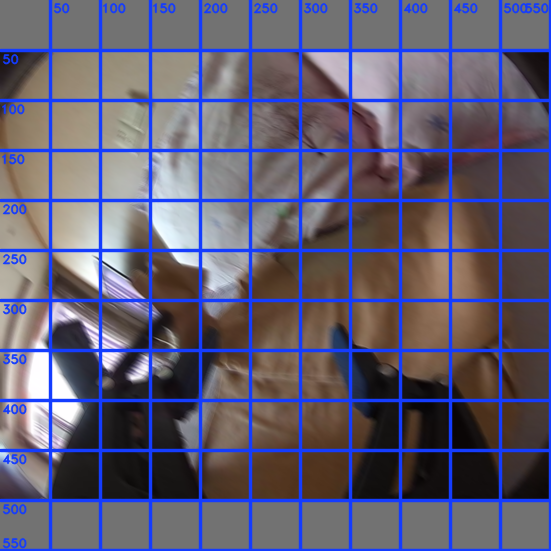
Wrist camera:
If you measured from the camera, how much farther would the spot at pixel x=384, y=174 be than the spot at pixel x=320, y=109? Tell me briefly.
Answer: Looks like 1 in.
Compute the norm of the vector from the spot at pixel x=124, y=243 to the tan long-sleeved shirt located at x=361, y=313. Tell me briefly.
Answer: Best guess: 42 in.
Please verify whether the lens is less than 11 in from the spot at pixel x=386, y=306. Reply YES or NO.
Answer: YES
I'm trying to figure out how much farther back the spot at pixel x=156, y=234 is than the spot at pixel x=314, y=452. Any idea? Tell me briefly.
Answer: It's 24 in farther away.
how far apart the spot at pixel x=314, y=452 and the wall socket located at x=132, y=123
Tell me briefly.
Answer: Looks like 28 in.
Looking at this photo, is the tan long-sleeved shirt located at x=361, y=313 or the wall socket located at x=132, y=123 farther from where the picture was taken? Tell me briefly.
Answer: I'd go with the wall socket.
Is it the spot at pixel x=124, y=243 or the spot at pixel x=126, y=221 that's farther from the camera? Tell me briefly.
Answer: That's the spot at pixel x=124, y=243.
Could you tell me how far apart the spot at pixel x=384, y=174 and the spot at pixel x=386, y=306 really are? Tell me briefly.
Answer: I get 7 in.
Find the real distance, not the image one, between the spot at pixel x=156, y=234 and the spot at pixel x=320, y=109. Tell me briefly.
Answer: It's about 30 in.
